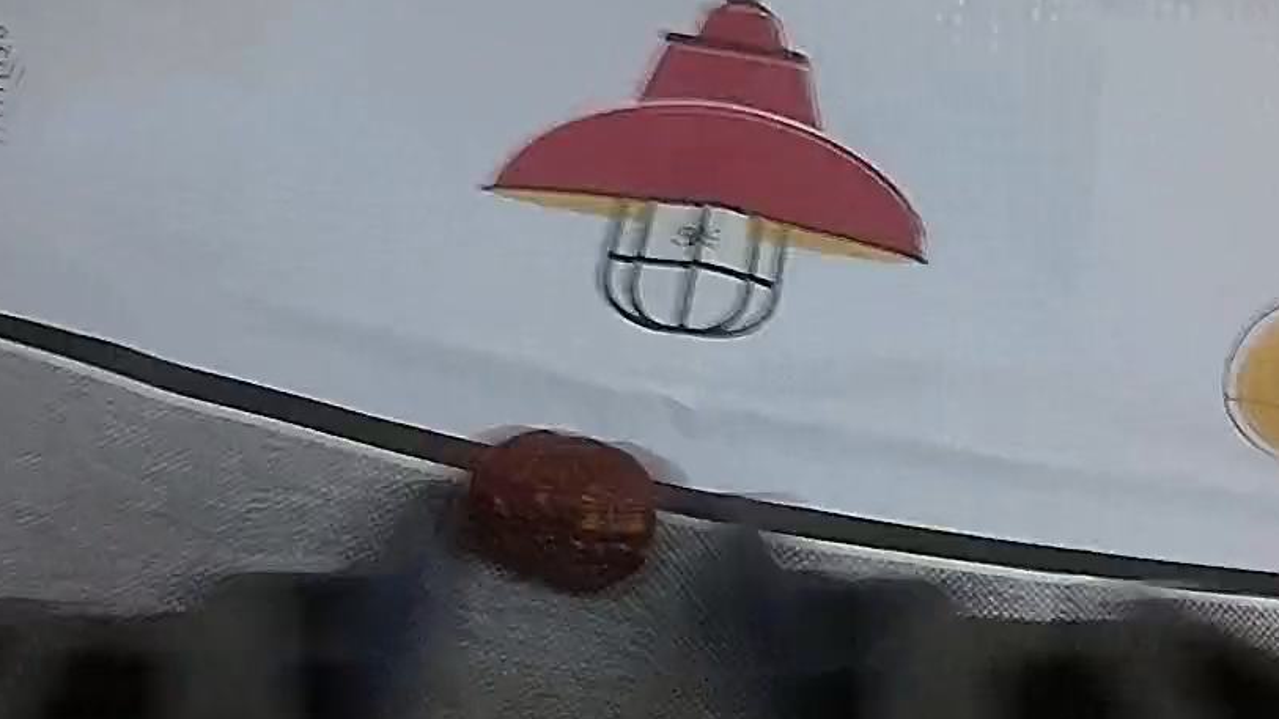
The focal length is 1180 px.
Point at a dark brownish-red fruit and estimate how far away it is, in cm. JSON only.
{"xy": [563, 507], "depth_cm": 15.8}
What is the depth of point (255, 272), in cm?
20.6
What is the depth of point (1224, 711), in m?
0.072
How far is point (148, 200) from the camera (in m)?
0.218
